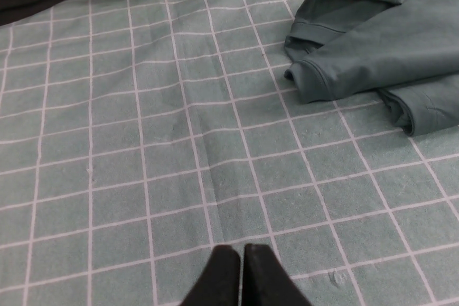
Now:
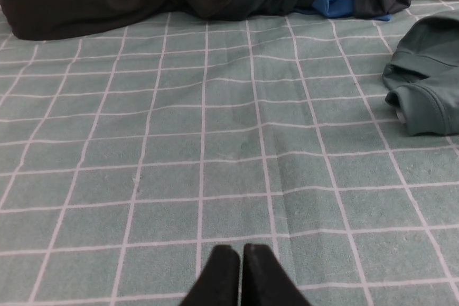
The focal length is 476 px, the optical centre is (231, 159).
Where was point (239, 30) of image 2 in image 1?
[158, 3]
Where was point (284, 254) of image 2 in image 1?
[213, 219]
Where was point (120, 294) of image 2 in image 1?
[94, 267]
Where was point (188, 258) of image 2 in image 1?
[141, 232]
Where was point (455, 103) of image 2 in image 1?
[335, 76]
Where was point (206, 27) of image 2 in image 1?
[127, 2]
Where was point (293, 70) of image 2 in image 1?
[211, 44]
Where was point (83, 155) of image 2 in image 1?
[39, 151]
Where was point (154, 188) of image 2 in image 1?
[106, 176]
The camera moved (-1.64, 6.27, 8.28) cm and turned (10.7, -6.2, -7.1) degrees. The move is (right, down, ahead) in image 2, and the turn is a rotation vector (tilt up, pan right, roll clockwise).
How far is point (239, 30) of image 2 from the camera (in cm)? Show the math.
Match in image 1: (158, 3)
Lens distortion: small
Corrected for the turn = (158, 3) rotated by (-10.7, 6.2, 7.1) degrees = (225, 93)
Parallax in y = 93 - 30 = 63 px
Pixels from centre = 93 - 159 = -66 px
Depth = (focal length * move down - pixels from centre * move ahead) / parallax = (476 * 6.27 - (-66) * 8.28) / 63 = (2984.52 - (-546.48)) / 63 = 3531 / 63 = 56.0 cm
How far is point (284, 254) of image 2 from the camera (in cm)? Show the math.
Match in image 1: (213, 219)
Lens distortion: small
Corrected for the turn = (213, 219) rotated by (-10.7, 6.2, 7.1) degrees = (252, 313)
Parallax in y = 313 - 254 = 59 px
Pixels from centre = 313 - 159 = 154 px
Depth = (focal length * move down - pixels from centre * move ahead) / parallax = (476 * 6.27 - 154 * 8.28) / 59 = (2984.52 - 1275.12) / 59 = 1709.4 / 59 = 29.0 cm
